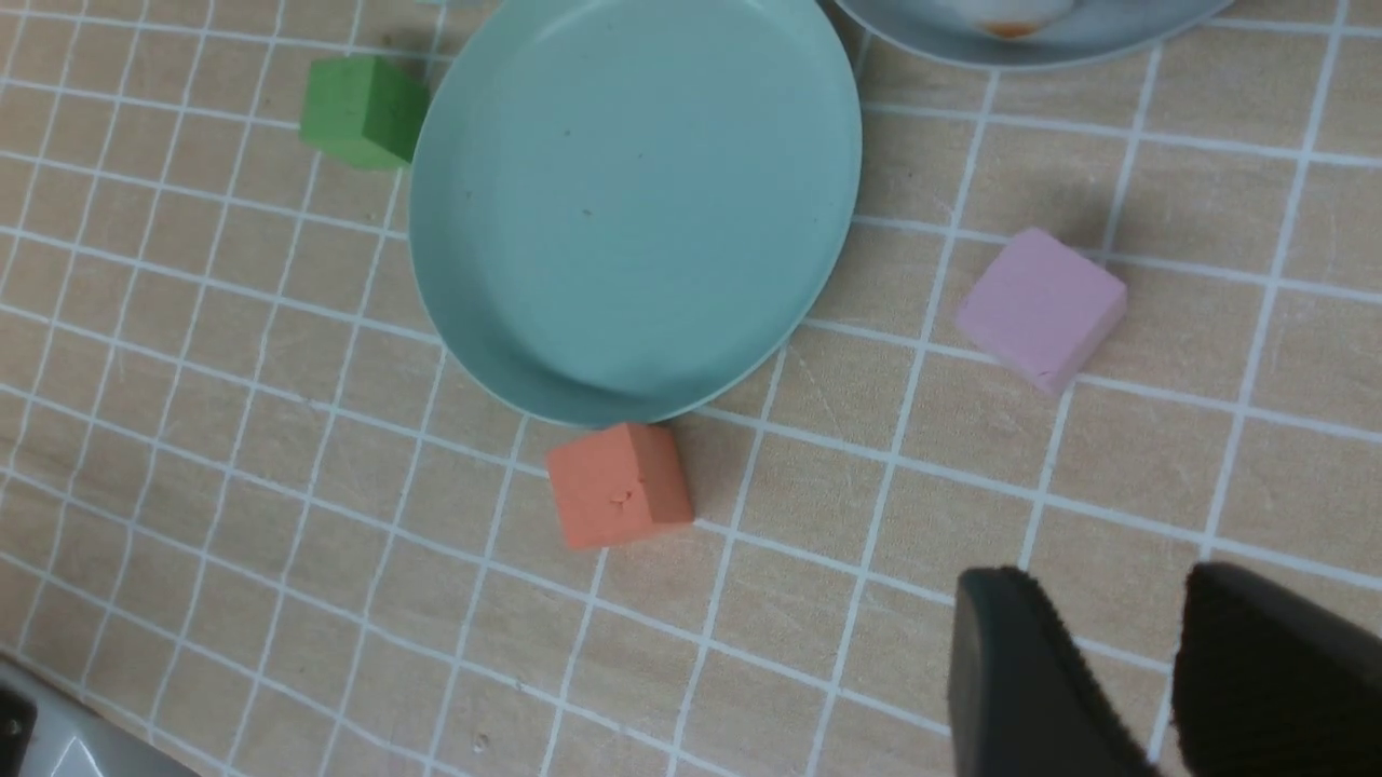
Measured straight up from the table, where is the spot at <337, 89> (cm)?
about 3.6 cm

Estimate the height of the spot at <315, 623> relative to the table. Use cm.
about 0.0 cm

